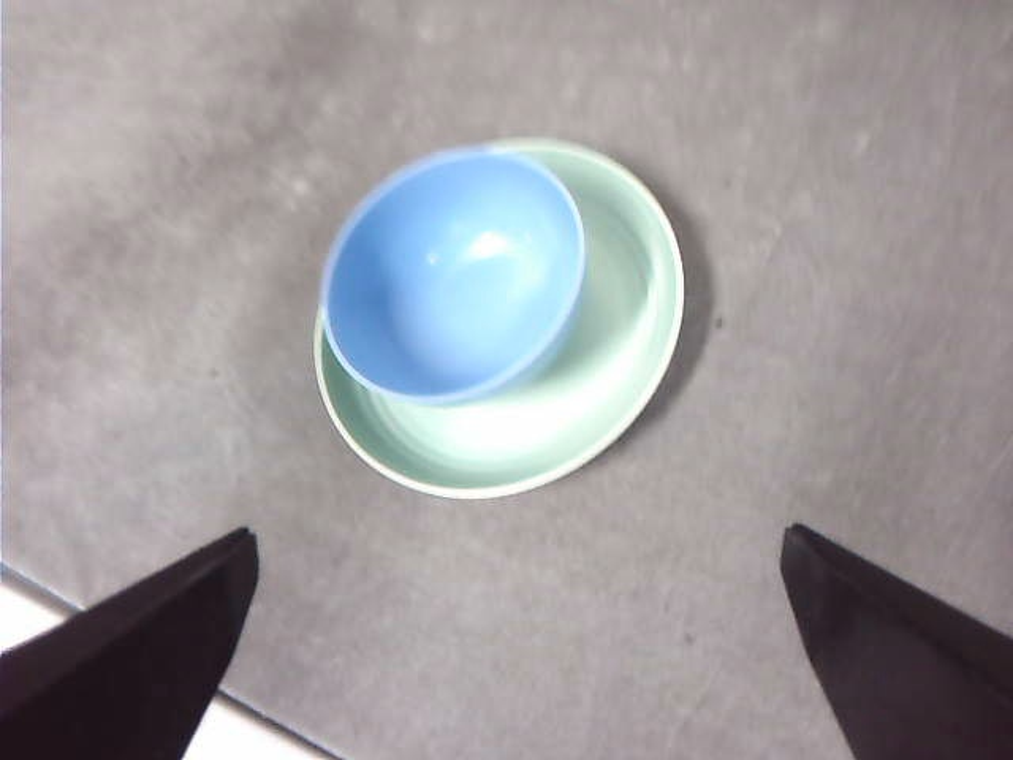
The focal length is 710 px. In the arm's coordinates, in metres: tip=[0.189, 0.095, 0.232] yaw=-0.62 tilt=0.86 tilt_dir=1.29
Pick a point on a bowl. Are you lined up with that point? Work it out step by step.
Bowl: at (455, 274)
Where the gripper would land if lowered straight down: (697, 644)
Offset right in the picture ~ -0.114 m
Offset up in the picture ~ 0.198 m
Picture right, in the arm's axes = (cos(yaw), sin(yaw)) = (cos(-0.62), sin(-0.62)) = (0.814, -0.581)
Picture up, in the arm's axes = (-sin(yaw), cos(yaw)) = (0.581, 0.814)
Move = offset right * picture right + offset up * picture up = -0.114 * (0.814, -0.581) + 0.198 * (0.581, 0.814) = (0.022, 0.227) m
Goal = tip + move = (0.189, 0.095) + (0.022, 0.227) = (0.211, 0.322) m
Length of the move = sqrt(0.022**2 + 0.227**2) = 0.228 m
Lined up (within 0.02 m)? 0.228 >= 0.02, so no
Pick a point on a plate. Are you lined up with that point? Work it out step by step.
Plate: at (618, 364)
Where the gripper would land if lowered straight down: (697, 644)
Offset right in the picture ~ -0.025 m
Offset up in the picture ~ 0.131 m
Picture right, in the arm's axes = (cos(yaw), sin(yaw)) = (cos(-0.62), sin(-0.62)) = (0.814, -0.581)
Picture up, in the arm's axes = (-sin(yaw), cos(yaw)) = (0.581, 0.814)
Move = offset right * picture right + offset up * picture up = -0.025 * (0.814, -0.581) + 0.131 * (0.581, 0.814) = (0.056, 0.121) m
Goal = tip + move = (0.189, 0.095) + (0.056, 0.121) = (0.245, 0.216) m
Length of the move = sqrt(0.056**2 + 0.121**2) = 0.133 m
Lined up (within 0.02 m)? 0.133 >= 0.02, so no
